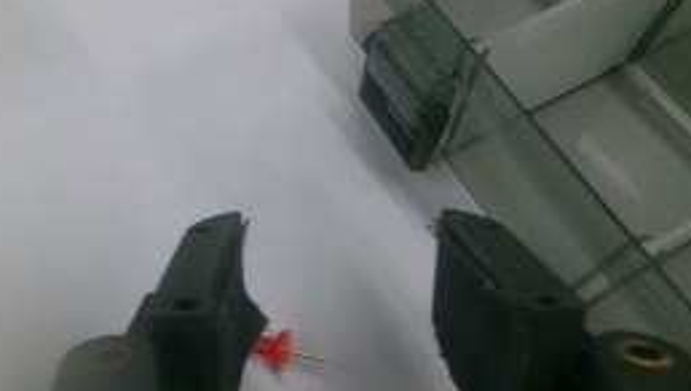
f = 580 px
Operator: Which is at a greater distance from the camera, the small red pushpin at pixel 274,349 or the spot at pixel 566,352?
a) the spot at pixel 566,352
b) the small red pushpin at pixel 274,349
Robot: b)
Operator: How much distance separates the camera from the spot at pixel 215,84?
a) 163 millimetres
b) 108 millimetres
c) 246 millimetres
d) 71 millimetres
Robot: a)
Operator: How far from the camera would you say the spot at pixel 641,357 is?
a) 47 millimetres
b) 68 millimetres
Robot: b)
Operator: depth from camera for the spot at pixel 116,298
a) 134 millimetres
b) 284 millimetres
Robot: a)
